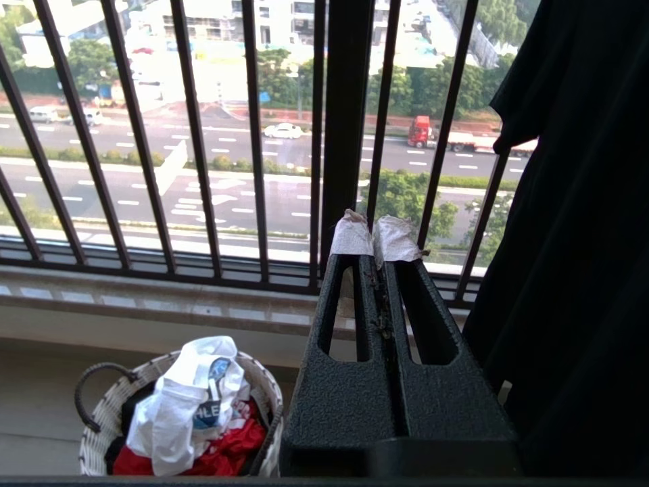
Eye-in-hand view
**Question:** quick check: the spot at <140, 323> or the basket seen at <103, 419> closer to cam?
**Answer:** basket seen at <103, 419>

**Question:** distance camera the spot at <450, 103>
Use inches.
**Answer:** 32.5

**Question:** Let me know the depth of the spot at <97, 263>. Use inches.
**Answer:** 47.3

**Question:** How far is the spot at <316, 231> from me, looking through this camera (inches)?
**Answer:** 43.1

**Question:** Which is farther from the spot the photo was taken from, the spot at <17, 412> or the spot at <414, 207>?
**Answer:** spot at <17, 412>

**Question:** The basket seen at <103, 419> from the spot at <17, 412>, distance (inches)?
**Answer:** 21.1

